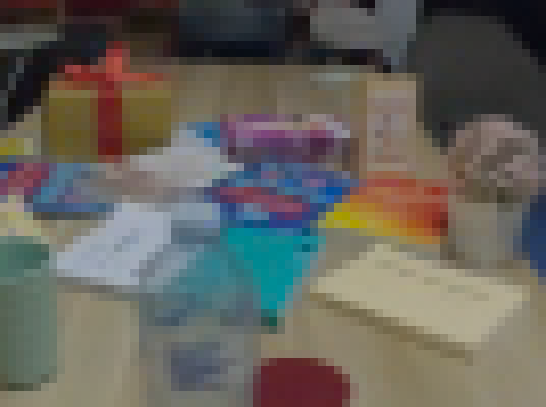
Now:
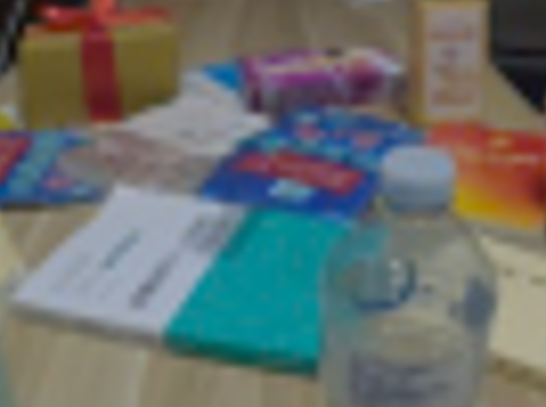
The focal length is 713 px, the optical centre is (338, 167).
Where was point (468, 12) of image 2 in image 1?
[403, 88]
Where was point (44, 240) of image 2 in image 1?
[67, 234]
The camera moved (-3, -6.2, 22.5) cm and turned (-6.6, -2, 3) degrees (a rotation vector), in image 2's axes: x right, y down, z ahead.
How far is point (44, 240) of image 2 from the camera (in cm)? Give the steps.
In image 1: (67, 234)
Lens distortion: too large to triangulate
Depth by eye ~ 62.3 cm
